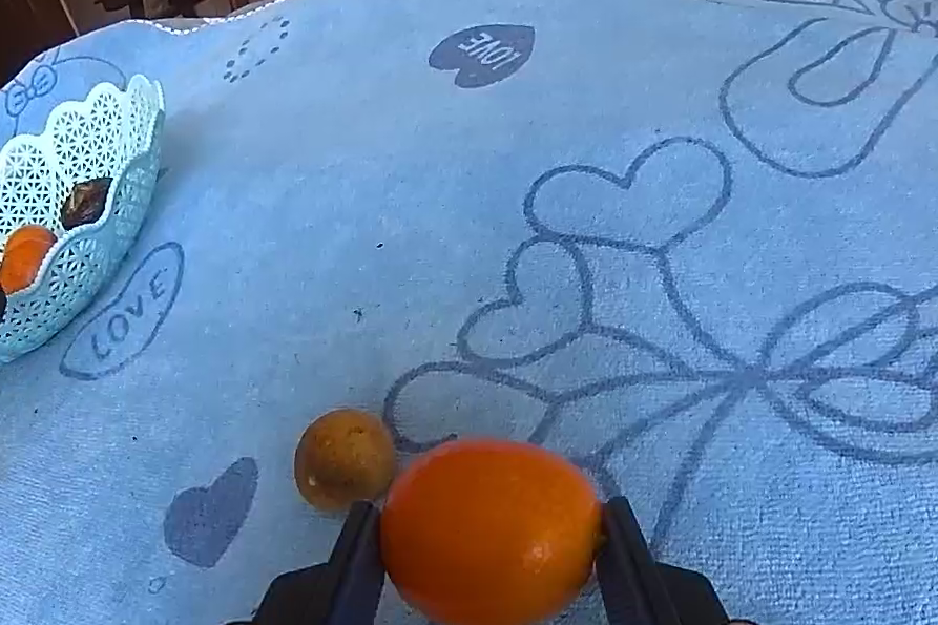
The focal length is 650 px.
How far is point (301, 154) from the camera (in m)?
0.305
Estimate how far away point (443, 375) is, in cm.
19.2
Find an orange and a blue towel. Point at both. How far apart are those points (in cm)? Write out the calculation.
Orange: at (486, 528), depth ≈ 10.5 cm
Blue towel: at (924, 338), depth ≈ 15.7 cm
Difference in the image plane ≈ 13.1 cm
Depth difference = 15.7 - 10.5 = 5.2 cm
Total distance = sqrt(difference in the image plane^2 + depth difference^2) = sqrt(13.1^2 + 5.2^2) = 14.1 cm
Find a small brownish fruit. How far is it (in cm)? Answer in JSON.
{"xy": [347, 457], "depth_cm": 15.8}
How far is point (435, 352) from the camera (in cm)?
20.0
